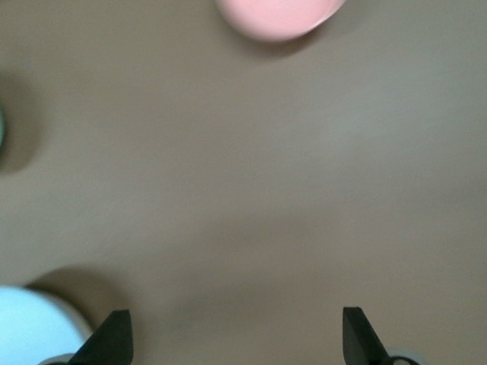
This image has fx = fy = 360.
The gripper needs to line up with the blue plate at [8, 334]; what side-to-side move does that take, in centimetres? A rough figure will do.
Best guess: 29cm left.
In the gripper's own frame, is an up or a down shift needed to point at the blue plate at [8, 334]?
Move down.
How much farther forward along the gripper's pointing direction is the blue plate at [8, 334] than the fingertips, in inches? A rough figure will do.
Roughly 10in ahead of the tips.
